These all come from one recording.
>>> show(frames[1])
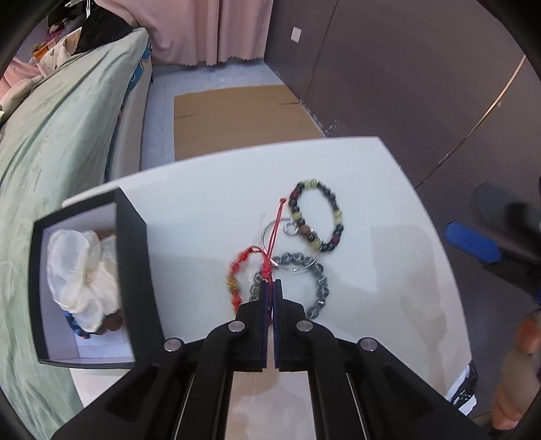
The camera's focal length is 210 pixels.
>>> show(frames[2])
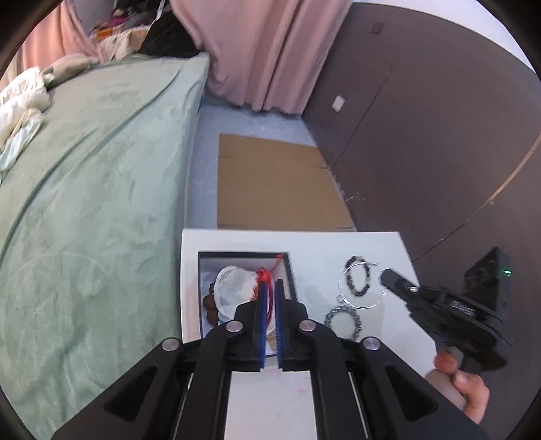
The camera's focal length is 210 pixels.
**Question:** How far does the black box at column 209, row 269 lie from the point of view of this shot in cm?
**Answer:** 23.1

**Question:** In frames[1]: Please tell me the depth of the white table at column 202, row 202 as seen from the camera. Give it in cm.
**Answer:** 18.4

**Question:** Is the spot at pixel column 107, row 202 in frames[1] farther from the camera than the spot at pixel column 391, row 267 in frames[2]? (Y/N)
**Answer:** N

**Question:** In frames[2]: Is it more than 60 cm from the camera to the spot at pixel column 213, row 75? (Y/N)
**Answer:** Y

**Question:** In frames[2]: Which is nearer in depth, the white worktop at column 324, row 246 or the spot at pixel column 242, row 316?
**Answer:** spot at pixel column 242, row 316

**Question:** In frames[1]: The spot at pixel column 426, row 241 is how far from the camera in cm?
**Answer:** 20.3

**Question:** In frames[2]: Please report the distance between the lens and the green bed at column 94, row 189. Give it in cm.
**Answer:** 27.0

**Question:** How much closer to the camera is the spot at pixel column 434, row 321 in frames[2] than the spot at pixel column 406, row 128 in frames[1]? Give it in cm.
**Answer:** 32.4

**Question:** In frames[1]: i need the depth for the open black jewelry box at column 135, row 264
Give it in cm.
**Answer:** 12.1

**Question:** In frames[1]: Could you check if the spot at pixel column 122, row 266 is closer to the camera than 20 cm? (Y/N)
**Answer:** Y

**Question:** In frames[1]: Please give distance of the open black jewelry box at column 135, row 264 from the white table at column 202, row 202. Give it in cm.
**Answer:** 8.6

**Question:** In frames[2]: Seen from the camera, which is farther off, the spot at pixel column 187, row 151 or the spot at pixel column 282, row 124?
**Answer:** spot at pixel column 282, row 124

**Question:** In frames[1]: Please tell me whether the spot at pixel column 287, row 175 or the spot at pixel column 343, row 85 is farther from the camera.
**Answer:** spot at pixel column 343, row 85

